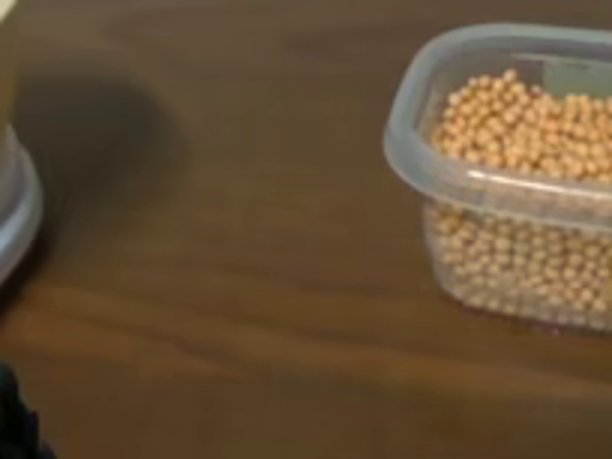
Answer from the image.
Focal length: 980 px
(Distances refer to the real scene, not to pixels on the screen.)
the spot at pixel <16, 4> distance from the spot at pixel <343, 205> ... 15 cm.
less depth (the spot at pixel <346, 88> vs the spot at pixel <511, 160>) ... The spot at pixel <511, 160>.
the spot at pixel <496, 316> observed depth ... 35 cm.
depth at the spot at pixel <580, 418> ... 31 cm.
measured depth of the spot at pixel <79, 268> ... 40 cm.
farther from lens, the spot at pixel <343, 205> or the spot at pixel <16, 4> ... The spot at pixel <343, 205>.
